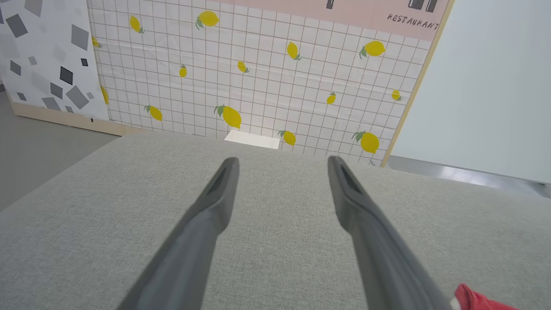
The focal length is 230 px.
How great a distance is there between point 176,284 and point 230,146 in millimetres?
391

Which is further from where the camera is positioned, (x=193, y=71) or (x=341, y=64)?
(x=193, y=71)

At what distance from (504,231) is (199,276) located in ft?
1.486

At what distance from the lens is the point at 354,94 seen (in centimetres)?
86.4

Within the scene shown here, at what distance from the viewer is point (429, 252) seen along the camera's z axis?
0.874 ft

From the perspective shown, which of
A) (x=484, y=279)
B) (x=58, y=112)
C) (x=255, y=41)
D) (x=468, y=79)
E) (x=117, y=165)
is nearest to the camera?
(x=484, y=279)

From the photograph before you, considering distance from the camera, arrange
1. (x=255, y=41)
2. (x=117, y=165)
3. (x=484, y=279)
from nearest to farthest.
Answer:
(x=484, y=279) → (x=117, y=165) → (x=255, y=41)

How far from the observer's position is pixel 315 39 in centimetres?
78.2

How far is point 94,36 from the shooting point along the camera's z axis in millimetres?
839

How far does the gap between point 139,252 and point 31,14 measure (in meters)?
1.233

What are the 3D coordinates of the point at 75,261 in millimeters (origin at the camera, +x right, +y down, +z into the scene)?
(-192, 102, 206)

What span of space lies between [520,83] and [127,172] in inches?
59.18

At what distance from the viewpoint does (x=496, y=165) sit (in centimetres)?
114.9

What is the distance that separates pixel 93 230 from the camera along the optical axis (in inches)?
9.36

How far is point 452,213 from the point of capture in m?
0.342

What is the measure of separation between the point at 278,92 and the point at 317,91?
150 mm

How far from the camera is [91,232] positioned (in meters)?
0.236

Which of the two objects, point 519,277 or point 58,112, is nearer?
point 519,277

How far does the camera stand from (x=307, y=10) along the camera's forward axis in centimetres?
73.9

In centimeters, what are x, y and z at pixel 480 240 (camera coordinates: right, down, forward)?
(27.9, 11.7, 29.6)

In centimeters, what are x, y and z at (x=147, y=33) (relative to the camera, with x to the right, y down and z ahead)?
(-48.7, -46.1, 81.8)

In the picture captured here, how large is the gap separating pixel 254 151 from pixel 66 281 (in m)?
0.309

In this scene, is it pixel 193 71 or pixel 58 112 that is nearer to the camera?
pixel 193 71
